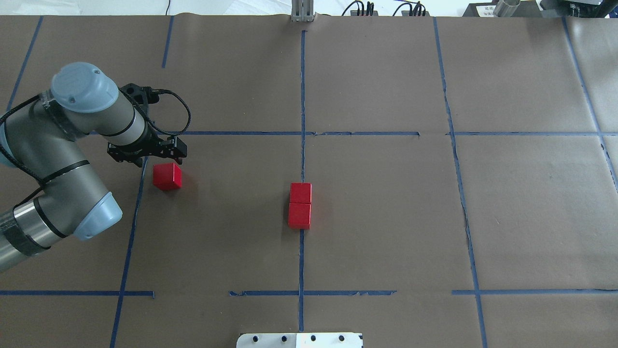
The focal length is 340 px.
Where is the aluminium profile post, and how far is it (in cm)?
(302, 10), 99.2 cm
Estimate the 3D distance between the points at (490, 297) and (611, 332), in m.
0.262
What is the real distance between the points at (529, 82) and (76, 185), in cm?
111.2
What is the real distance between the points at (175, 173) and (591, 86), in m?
1.152
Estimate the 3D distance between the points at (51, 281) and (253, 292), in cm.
45.4
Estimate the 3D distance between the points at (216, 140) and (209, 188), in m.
0.132
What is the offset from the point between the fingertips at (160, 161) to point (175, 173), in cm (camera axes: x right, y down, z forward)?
2.8, 2.8, 1.8
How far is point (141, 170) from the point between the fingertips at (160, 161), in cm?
10.0
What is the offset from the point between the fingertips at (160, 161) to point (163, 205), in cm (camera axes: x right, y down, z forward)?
-0.6, 10.6, 3.2
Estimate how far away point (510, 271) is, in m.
0.781
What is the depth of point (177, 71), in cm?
96.4
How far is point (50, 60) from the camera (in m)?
0.977
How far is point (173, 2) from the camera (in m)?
1.196
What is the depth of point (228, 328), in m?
0.731
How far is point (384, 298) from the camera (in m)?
0.754
